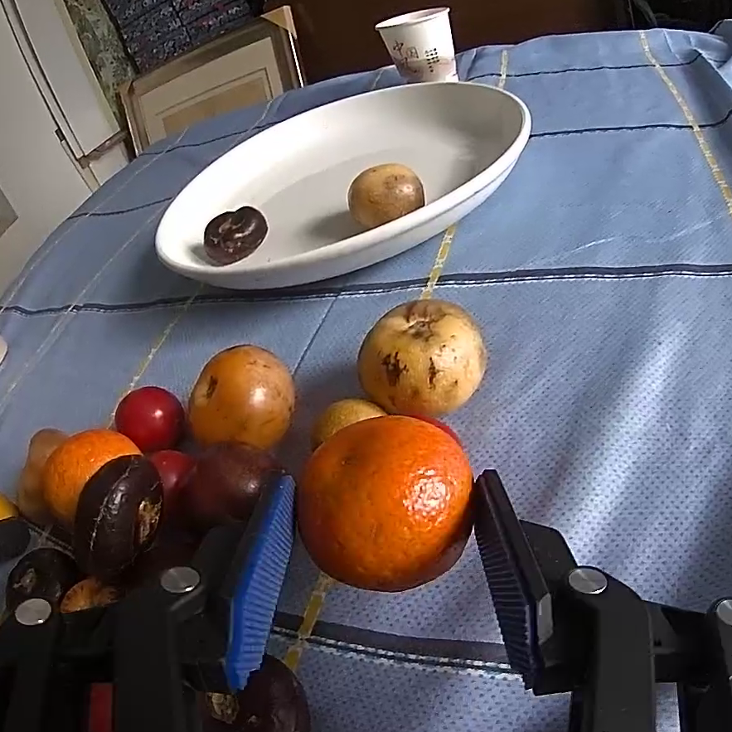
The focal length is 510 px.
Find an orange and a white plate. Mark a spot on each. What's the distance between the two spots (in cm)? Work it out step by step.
Orange: at (385, 491), depth ~ 10.7 cm
White plate: at (458, 135), depth ~ 34.6 cm
Difference across the image ~ 19.6 cm
Depth difference = 34.6 - 10.7 = 23.9 cm
Distance = sqrt(difference across the image**2 + depth difference**2) = sqrt(19.6**2 + 23.9**2) = 30.9 cm
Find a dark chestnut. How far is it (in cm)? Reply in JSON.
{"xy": [238, 232], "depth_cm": 28.8}
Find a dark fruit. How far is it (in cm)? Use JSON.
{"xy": [256, 730], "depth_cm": 10.5}
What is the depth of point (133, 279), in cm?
36.4
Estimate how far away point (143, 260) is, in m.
0.382
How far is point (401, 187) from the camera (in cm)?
25.9
